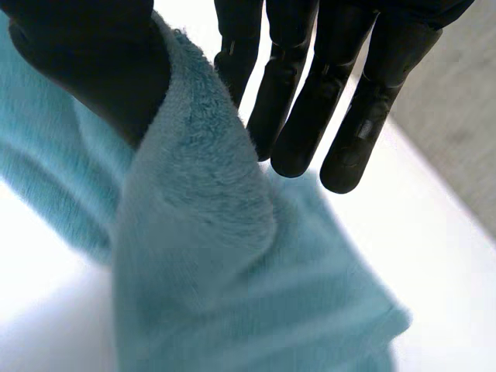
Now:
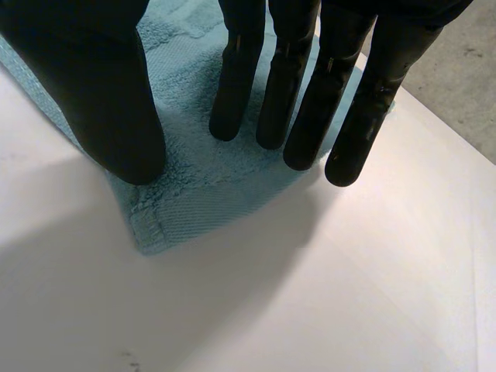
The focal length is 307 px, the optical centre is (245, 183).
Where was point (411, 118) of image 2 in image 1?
[488, 284]
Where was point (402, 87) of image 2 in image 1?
[485, 231]
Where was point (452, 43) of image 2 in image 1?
out of view
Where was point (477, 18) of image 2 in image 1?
out of view
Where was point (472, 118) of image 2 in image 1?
out of view
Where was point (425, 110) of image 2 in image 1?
out of view
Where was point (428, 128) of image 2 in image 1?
out of view
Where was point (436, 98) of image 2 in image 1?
out of view
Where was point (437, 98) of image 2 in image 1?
out of view
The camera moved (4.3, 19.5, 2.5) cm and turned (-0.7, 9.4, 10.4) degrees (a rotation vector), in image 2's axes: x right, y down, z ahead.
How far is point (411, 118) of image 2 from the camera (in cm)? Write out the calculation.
Match in image 1: (488, 284)
Lens distortion: small
Corrected for the turn = (488, 284) rotated by (0.7, -9.4, -10.4) degrees = (426, 233)
Parallax in y = 233 - 118 = 115 px
Pixels from centre = 233 - 183 = 50 px
Depth = (focal length * move down - pixels from centre * move ahead) / parallax = (307 * 19.5 - 50 * 2.5) / 115 = (5986.5 - 125) / 115 = 5861.5 / 115 = 51.0 cm
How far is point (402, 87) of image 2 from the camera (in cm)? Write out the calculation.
Match in image 1: (485, 231)
Lens distortion: small
Corrected for the turn = (485, 231) rotated by (0.7, -9.4, -10.4) degrees = (416, 187)
Parallax in y = 187 - 87 = 100 px
Pixels from centre = 187 - 183 = 4 px
Depth = (focal length * move down - pixels from centre * move ahead) / parallax = (307 * 19.5 - 4 * 2.5) / 100 = (5986.5 - 10) / 100 = 5976.5 / 100 = 59.8 cm
